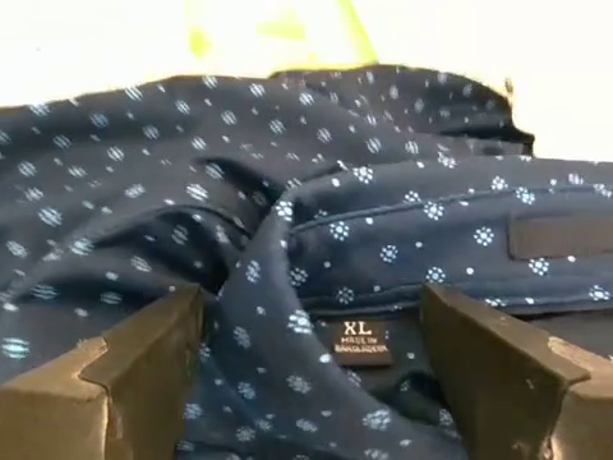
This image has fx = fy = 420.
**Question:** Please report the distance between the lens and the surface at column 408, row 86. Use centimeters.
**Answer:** 18.3

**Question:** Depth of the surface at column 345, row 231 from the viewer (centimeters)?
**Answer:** 10.4

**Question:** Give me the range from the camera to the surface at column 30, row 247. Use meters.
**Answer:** 0.112

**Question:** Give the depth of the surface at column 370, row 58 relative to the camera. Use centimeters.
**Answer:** 27.0

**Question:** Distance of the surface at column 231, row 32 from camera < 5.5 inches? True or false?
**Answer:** False.

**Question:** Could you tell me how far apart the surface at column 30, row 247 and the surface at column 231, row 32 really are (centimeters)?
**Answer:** 21.1

